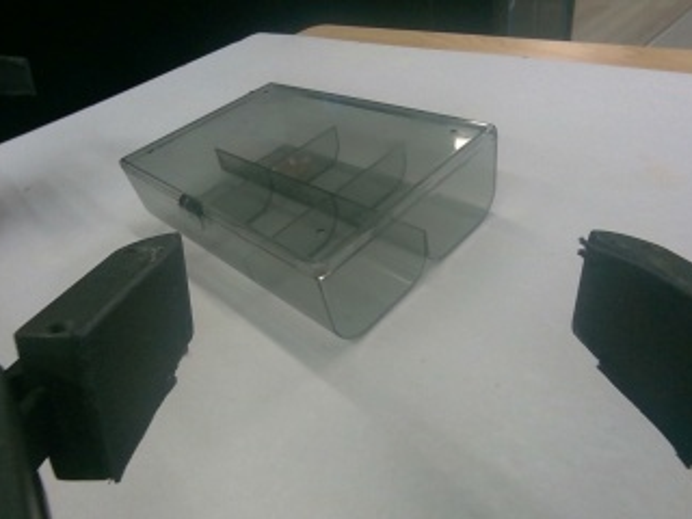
Estimate depth: the spot at column 234, row 200. A rough figure will do.
308 mm.
Checking: how far is the spot at column 453, row 485 from the spot at column 234, row 200? A rough figure will do.
220 mm.
Ranking the spot at column 453, row 485 and the spot at column 267, row 24 by distance from the camera, which comes out farther?
The spot at column 267, row 24.
Can you see whether the spot at column 260, row 437 or the spot at column 126, row 102 is farther from the camera?
The spot at column 126, row 102.
Give an estimate of the distance between the spot at column 126, row 102 and the spot at column 260, row 437. A rough figure will do.
475 mm.
Please compare the spot at column 546, row 35 and the spot at column 513, row 219 and say which is nearer to the camera.
The spot at column 513, row 219.
Between the spot at column 513, row 219 and the spot at column 546, row 35, what's the distance? A rough figure will do.
1850 mm.
